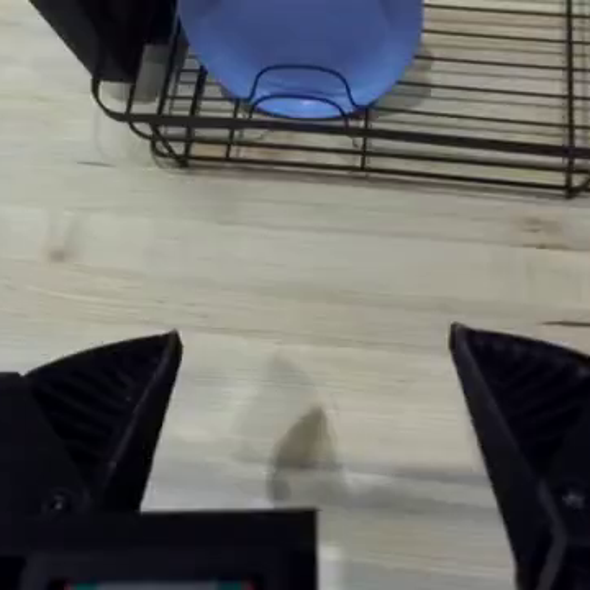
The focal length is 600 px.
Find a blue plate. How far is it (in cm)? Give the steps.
Position in the image: (279, 48)
Opposite edges: (200, 59), (412, 59)
Size in the image = 412 - 200 = 212 px
Real size ≈ 16.4 cm
Depth = focal length × real size / size in the image = 600 × 16.4 / 212 = 46.4 cm
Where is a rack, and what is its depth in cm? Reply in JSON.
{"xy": [523, 108], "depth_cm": 50.6}
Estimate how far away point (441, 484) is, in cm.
42.5
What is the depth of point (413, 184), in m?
0.49
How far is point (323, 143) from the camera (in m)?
0.51
